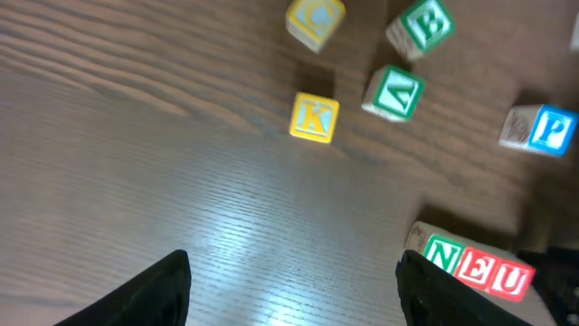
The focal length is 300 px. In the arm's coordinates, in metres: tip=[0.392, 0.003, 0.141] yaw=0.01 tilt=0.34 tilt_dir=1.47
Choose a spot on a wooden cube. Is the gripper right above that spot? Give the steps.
Wooden cube: at (539, 125)
Where the gripper would land: (283, 183)
Error right in the picture ≈ 0.187 m
Error up in the picture ≈ 0.049 m
Picture right, in the arm's axes = (cos(yaw), sin(yaw)) = (cos(0.01), sin(0.01)) = (1.000, 0.010)
Picture up, in the arm's axes = (-sin(yaw), cos(yaw)) = (-0.010, 1.000)
Move = error right × picture right + error up × picture up = 0.187 × (1.000, 0.010) + 0.049 × (-0.010, 1.000) = (0.187, 0.051) m
Goal = tip + move = (0.392, 0.003) + (0.187, 0.051) = (0.579, 0.054) m
Distance to move = √(0.187² + 0.051²) = 0.194 m
Lined up (within 0.02 m)? 0.194 ≥ 0.02, so no
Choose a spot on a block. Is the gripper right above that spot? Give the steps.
Block: at (314, 117)
Where the gripper would land: (283, 183)
Error right in the picture ≈ 0.022 m
Error up in the picture ≈ 0.053 m
Picture right, in the arm's axes = (cos(yaw), sin(yaw)) = (cos(0.01), sin(0.01)) = (1.000, 0.010)
Picture up, in the arm's axes = (-sin(yaw), cos(yaw)) = (-0.010, 1.000)
Move = error right × picture right + error up × picture up = 0.022 × (1.000, 0.010) + 0.053 × (-0.010, 1.000) = (0.021, 0.053) m
Goal = tip + move = (0.392, 0.003) + (0.021, 0.053) = (0.413, 0.056) m
Distance to move = √(0.021² + 0.053²) = 0.057 m
Lined up (within 0.02 m)? 0.057 ≥ 0.02, so no
